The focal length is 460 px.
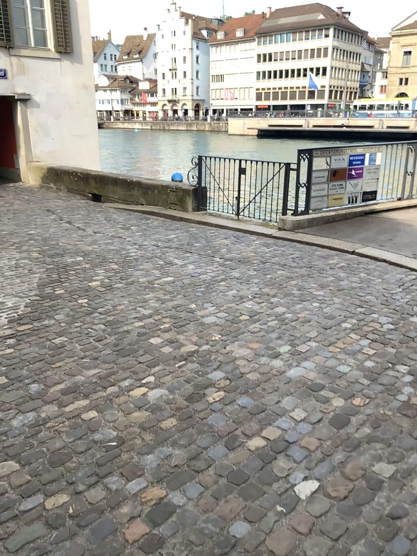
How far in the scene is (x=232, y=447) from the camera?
219 cm

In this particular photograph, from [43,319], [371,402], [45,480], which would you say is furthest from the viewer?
[43,319]

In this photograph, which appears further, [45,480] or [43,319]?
[43,319]

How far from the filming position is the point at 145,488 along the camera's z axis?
1.93 metres

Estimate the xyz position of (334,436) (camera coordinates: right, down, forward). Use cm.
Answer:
(62, 81, 227)

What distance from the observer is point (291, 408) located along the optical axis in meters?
2.50

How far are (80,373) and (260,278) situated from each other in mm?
2333

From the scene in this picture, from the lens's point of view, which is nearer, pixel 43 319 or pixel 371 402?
pixel 371 402

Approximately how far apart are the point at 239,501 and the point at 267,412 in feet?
2.14

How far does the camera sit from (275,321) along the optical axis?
3637 millimetres

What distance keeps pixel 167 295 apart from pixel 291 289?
1.17 meters

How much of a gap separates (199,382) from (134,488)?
0.90 meters

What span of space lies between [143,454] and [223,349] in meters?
1.15

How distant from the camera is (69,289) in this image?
435 cm

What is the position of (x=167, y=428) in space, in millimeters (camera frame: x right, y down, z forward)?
(-203, 784, 2328)

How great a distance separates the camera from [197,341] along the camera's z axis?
3.30 m

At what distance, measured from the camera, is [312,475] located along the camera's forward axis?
6.61 ft

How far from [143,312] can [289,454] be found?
6.38 ft

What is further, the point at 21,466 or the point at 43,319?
the point at 43,319

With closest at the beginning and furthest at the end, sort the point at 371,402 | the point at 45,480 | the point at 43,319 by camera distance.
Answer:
the point at 45,480, the point at 371,402, the point at 43,319

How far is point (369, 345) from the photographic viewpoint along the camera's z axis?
3242mm

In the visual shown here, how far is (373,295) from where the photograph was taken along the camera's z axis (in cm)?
421

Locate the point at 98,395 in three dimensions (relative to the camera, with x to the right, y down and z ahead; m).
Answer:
(-0.62, 0.70, 2.61)
